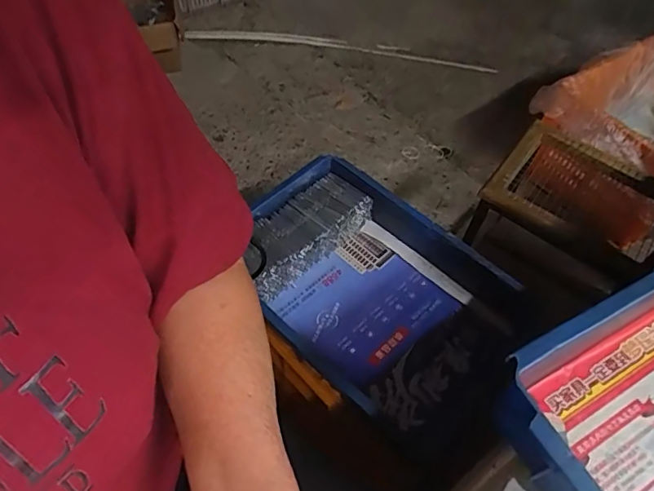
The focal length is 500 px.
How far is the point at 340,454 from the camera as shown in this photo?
2.125ft

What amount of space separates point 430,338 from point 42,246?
0.605 metres

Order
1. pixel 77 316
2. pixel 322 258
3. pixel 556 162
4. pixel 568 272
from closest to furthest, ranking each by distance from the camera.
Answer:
pixel 77 316 → pixel 322 258 → pixel 568 272 → pixel 556 162

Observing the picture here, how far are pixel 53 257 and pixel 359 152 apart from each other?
1098 millimetres

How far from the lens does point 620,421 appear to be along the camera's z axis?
39.0 cm

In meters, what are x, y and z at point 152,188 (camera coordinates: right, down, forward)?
(-0.084, -0.027, 0.241)

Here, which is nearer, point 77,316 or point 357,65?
point 77,316

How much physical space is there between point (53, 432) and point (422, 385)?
1.782 feet

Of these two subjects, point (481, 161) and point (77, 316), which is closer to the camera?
point (77, 316)

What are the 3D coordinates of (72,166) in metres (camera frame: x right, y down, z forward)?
(-0.099, -0.031, 0.195)

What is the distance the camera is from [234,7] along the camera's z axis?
4.843ft

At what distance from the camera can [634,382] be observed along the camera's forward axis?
0.411 m

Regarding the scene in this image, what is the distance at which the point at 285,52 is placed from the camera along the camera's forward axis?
1402mm

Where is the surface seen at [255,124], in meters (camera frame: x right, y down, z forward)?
(-0.185, -0.313, 1.296)

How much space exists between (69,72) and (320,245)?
0.573 m

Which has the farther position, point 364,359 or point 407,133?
point 407,133

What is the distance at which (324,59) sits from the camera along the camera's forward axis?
1.393 metres

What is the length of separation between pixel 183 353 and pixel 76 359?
3.42 inches

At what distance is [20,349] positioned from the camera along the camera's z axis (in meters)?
0.194

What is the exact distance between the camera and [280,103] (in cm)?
130.2

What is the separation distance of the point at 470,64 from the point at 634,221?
640 millimetres

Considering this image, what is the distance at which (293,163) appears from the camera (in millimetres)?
1200

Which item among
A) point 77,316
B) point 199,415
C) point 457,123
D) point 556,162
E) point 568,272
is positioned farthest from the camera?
point 457,123
